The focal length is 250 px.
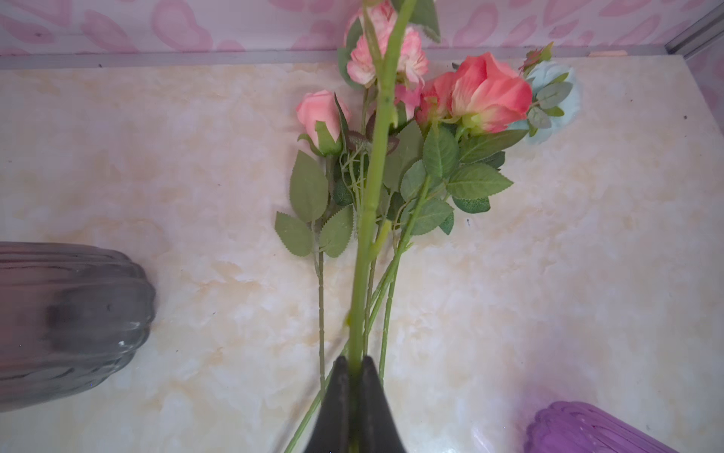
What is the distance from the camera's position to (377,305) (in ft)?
0.825

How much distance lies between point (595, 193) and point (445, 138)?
241mm

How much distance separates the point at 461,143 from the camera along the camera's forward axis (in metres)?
0.250

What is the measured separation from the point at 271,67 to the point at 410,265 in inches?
10.74

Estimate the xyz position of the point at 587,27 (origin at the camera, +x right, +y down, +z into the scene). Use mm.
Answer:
(358, -282, 385)

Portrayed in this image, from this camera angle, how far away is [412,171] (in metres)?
0.254

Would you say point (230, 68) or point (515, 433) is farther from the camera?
point (230, 68)

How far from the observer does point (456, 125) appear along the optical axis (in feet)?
0.831

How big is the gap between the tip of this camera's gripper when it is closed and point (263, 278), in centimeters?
17.5

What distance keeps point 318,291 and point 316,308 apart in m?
0.015

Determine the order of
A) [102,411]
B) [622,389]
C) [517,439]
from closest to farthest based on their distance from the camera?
1. [102,411]
2. [517,439]
3. [622,389]

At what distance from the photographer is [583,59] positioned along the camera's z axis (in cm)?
38.4

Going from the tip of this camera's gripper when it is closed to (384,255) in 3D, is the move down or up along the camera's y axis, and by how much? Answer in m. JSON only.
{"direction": "up", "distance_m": 0.022}

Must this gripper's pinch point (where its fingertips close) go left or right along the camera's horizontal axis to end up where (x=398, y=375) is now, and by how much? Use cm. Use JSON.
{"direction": "right", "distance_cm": 4.5}

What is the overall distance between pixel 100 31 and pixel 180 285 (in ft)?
0.913

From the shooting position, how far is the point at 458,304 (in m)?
0.268

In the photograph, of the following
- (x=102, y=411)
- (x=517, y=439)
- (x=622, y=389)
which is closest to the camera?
(x=102, y=411)

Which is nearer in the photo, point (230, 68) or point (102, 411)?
point (102, 411)

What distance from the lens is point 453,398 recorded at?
246 mm

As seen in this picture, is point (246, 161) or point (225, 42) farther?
point (225, 42)

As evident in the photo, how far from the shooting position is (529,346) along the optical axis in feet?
0.881

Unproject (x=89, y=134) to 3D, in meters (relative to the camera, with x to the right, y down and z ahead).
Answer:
(-0.266, -0.087, 0.257)

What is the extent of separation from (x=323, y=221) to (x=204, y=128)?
6.38 inches

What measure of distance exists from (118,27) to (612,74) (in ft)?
2.162

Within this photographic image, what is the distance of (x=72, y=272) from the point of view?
0.160 meters

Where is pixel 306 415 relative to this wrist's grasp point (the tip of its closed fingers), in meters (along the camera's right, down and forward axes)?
(-0.040, 0.105, 0.130)

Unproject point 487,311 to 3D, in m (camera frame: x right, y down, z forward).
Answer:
(0.145, 0.085, 0.271)
